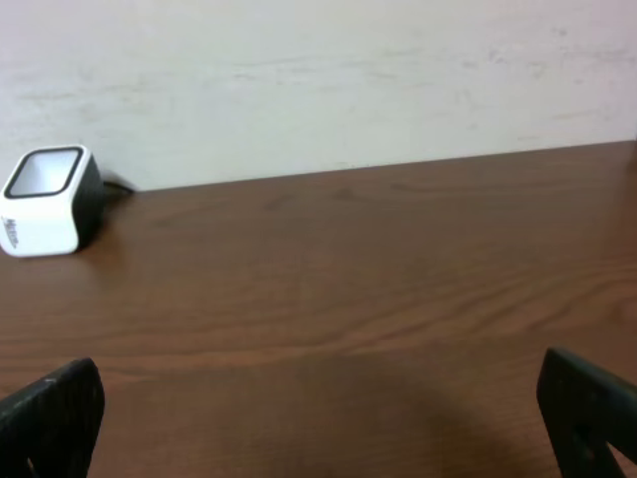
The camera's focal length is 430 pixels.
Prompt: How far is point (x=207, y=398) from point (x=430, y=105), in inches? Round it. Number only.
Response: 19

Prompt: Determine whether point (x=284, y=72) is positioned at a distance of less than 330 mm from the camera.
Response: No

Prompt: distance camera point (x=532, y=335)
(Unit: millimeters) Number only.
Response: 323

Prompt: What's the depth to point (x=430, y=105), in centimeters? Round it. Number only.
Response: 59

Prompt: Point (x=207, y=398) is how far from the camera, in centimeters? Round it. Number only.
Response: 29

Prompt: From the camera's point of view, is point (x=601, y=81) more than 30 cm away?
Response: Yes

